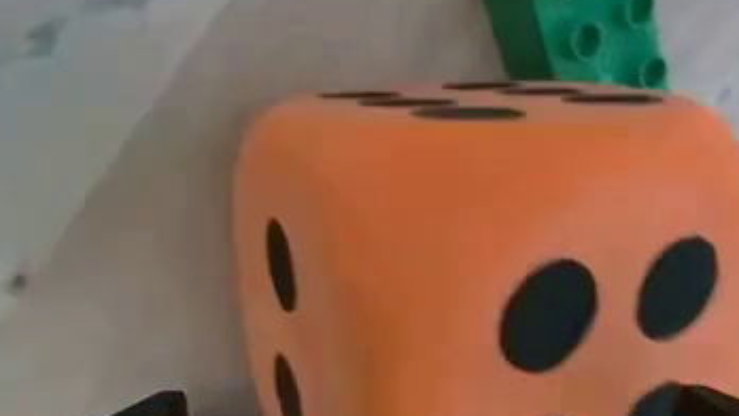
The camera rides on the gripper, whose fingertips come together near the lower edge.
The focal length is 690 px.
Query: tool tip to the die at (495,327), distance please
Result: The separation between the fingertips and the die at (495,327) measures 0.022 metres.
